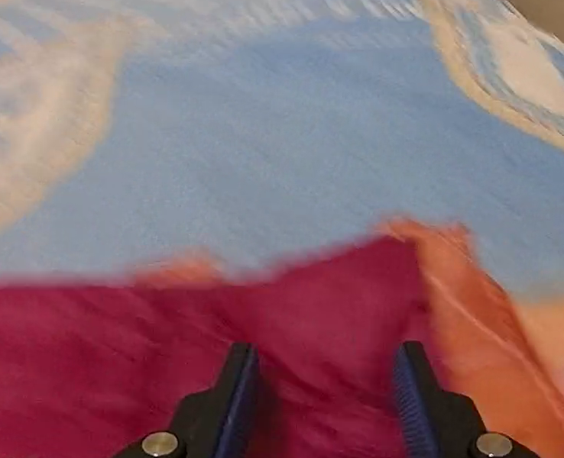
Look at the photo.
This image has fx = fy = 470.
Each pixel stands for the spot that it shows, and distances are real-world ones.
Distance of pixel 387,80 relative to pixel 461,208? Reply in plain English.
Just about 0.128 m.
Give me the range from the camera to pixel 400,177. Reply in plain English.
0.233 m from the camera.
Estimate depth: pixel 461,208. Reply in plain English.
Looks like 0.214 m.
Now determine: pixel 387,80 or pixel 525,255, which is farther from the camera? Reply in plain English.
Pixel 387,80 lies farther out.
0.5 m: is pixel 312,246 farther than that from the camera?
nope
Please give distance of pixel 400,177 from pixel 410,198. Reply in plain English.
My estimate is 0.016 m.
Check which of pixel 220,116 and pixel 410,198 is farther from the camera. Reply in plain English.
It's pixel 220,116.
